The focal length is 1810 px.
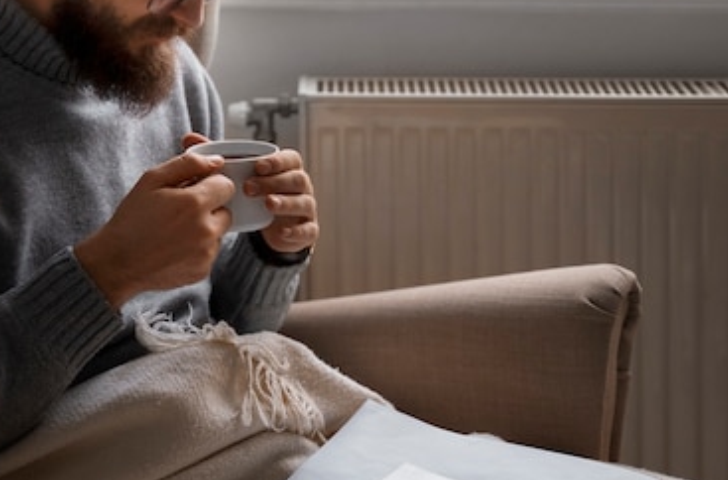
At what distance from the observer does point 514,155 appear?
239 centimetres

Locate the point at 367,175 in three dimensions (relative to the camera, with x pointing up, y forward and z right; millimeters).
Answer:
(85, 2399, 5)

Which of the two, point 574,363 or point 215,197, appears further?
point 574,363

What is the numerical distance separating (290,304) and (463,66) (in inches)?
25.7

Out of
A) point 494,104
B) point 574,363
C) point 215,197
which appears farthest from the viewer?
point 494,104

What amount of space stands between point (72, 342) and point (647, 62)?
1.21 m

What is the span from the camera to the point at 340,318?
201 centimetres

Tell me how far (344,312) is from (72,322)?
545 millimetres

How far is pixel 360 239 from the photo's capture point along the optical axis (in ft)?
7.93

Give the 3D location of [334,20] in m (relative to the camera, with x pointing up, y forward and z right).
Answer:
(0.30, 2.48, -0.04)

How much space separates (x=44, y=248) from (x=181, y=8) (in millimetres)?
260

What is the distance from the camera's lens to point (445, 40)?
250 cm

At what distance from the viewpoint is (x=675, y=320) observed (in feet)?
7.99

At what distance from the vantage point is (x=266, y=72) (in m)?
2.51

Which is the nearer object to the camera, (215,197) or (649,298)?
(215,197)

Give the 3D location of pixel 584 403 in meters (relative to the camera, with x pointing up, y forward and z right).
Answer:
(-0.17, 1.94, 0.23)

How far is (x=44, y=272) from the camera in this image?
152 cm

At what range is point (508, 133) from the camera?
2379 millimetres

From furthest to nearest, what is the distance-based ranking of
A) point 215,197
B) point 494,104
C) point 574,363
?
1. point 494,104
2. point 574,363
3. point 215,197

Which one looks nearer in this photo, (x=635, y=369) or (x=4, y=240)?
(x=4, y=240)

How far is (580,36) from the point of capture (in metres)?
2.49

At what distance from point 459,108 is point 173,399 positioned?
0.83 meters

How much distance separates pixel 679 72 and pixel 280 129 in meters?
0.55
